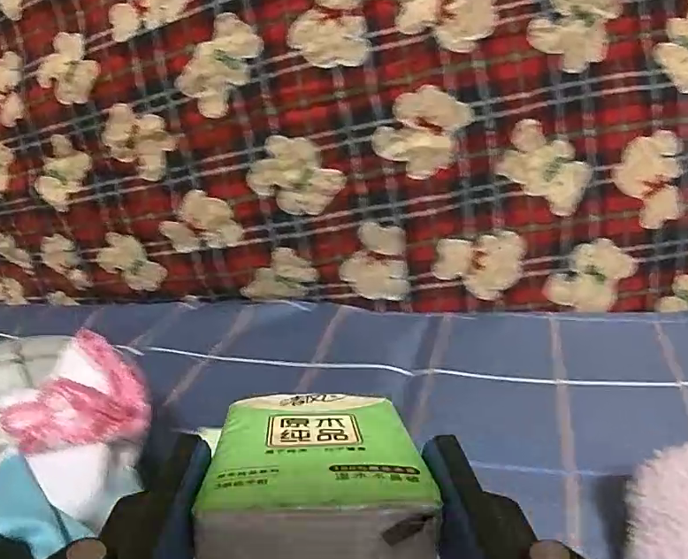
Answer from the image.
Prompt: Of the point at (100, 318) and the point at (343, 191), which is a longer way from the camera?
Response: The point at (100, 318) lies farther out.

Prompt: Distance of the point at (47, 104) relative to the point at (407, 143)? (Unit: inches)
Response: It comes to 13.2 inches.

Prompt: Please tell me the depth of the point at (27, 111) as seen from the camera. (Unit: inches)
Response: 17.7 inches from the camera.

